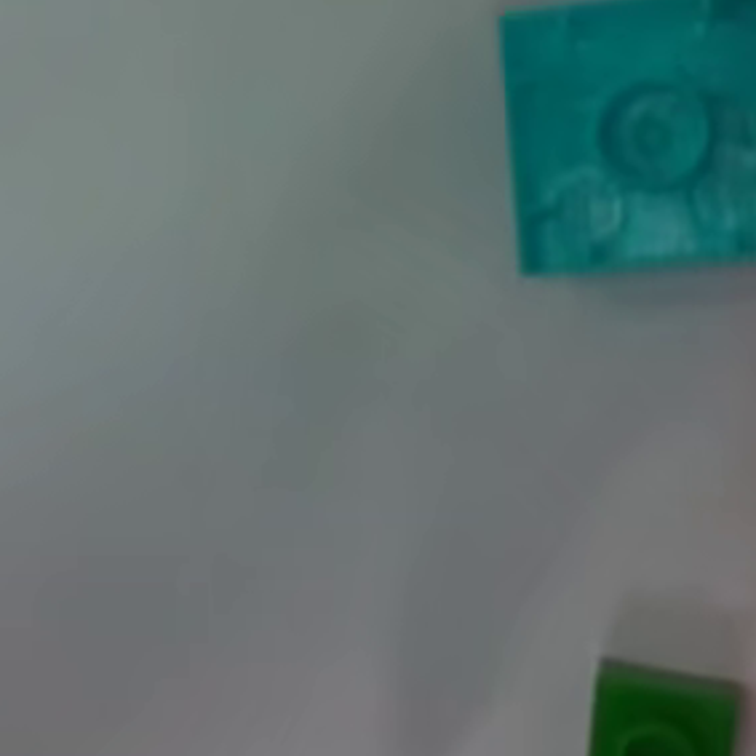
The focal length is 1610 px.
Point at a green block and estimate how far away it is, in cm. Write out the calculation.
Position in the image: (663, 735)
Opposite edges: (591, 721), (734, 736)
Apparent span = sqrt((734 - 591)^2 + (736 - 721)^2) = 144 px
Physical span ≈ 1.6 cm
Distance = focal length * physical span / apparent span = 1610 * 1.6 / 144 = 17.9 cm
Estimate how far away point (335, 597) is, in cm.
20.4
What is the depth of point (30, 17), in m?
0.227
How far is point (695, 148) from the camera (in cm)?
18.6
